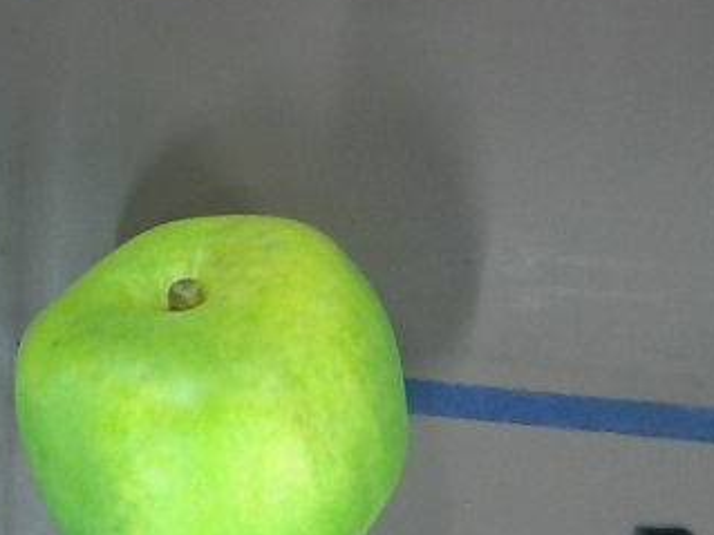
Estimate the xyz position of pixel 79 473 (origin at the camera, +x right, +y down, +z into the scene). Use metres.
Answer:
(-0.056, 0.042, 0.209)

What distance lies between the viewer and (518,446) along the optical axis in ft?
0.91

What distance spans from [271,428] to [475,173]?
8.3 cm

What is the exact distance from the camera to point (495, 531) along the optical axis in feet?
0.94

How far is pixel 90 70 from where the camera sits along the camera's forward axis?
0.771 feet

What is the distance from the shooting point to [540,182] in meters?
0.25

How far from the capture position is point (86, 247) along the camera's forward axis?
0.25 meters

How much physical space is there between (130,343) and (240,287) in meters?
0.03

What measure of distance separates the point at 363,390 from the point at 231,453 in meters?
0.03

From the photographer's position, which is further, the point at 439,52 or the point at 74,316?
the point at 439,52

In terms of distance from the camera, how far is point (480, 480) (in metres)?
0.28

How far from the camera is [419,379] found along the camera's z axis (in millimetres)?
269

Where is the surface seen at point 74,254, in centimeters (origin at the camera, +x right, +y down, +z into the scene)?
(-6.9, -0.3, 25.1)

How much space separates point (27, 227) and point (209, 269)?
6.2cm

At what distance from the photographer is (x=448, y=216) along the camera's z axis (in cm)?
25.4

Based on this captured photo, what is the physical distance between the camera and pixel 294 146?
0.804 feet

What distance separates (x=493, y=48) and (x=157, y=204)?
0.285 ft

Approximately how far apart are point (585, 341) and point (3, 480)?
0.15 m

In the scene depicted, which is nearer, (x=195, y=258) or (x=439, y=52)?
(x=195, y=258)

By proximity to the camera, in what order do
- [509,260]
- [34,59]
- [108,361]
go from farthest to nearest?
[509,260] > [34,59] > [108,361]

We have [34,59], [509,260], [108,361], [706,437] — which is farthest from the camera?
[706,437]

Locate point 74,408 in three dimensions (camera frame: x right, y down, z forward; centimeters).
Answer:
(-5.6, 2.8, 20.6)
